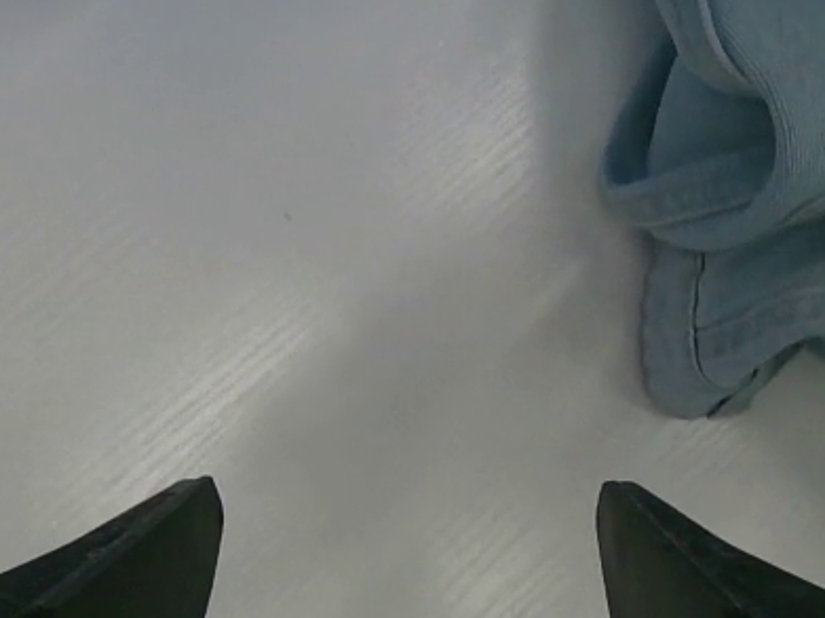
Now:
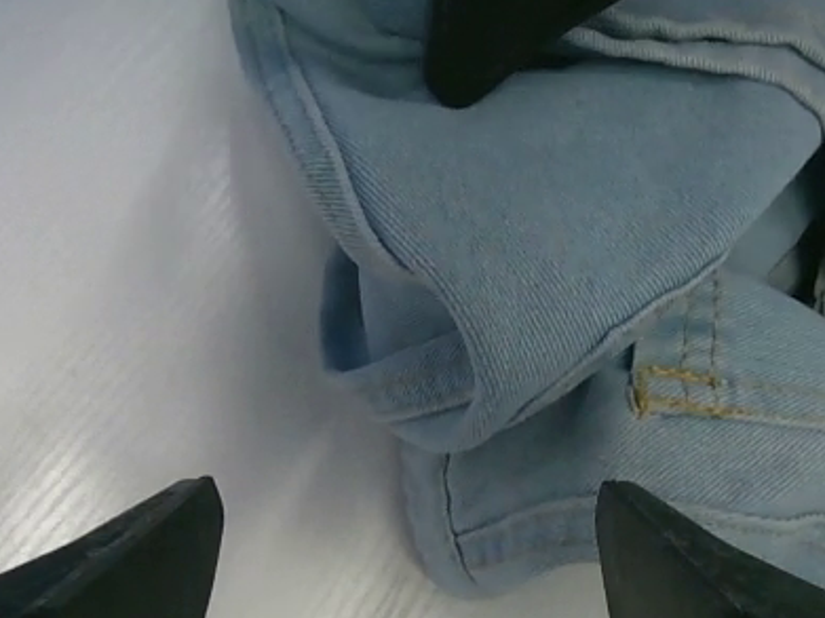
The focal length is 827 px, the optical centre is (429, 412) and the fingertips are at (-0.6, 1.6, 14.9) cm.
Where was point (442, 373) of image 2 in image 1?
[727, 180]
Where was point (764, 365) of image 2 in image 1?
out of view
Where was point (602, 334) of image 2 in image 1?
out of view
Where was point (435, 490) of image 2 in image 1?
[684, 295]
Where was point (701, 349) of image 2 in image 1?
out of view
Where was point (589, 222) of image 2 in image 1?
out of view
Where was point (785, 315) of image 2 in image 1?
out of view
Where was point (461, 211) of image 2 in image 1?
[794, 32]
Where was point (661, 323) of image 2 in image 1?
out of view
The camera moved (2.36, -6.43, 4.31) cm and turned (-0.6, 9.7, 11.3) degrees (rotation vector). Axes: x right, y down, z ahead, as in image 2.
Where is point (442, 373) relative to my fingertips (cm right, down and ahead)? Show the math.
Same point in image 1: (727, 180)
Lens distortion: small
Without the rotation = (727, 180) rotated by (0.6, -9.7, -11.3) degrees = (529, 142)
Disparity in y = 142 - 373 = -231 px
Pixels from centre = 142 - 412 = -270 px
Depth = (focal length * move down - pixels from centre * move ahead) / disparity = (827 * (-6.43) - (-270) * 4.31) / (-231) = (-5317.61 - (-1163.7)) / (-231) = -4153.91 / (-231) = 18.0 cm
Right of the camera = (x - centre x) * depth / focal length = (442 - 429) * 18.0 / 827 = 0.3 cm
Down from the camera = (y - centre y) * depth / focal length = (373 - 412) * 18.0 / 827 = -0.8 cm
From the fingertips = (right, down, depth) - fingertips = (0.3, -0.8, 18.0) - (-0.6, 1.6, 14.9) = (0.9, -2.4, 3.1) cm
Would the fingertips close on that exact spot? no
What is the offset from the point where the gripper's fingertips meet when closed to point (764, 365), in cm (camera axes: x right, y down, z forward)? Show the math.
Same point in image 1: out of view, so can't triangulate
Depth by eye ~ 17.3 cm
Right of the camera = (x - centre x) * depth / focal length = (764 - 429) * 17.3 / 827 = 7.0 cm
Down from the camera = (y - centre y) * depth / focal length = (365 - 412) * 17.3 / 827 = -1.0 cm
From the fingertips = (right, down, depth) - fingertips = (7.0, -1.0, 17.3) - (-0.6, 1.6, 14.9) = (7.6, -2.6, 2.4) cm
Would the fingertips close on that exact spot? no
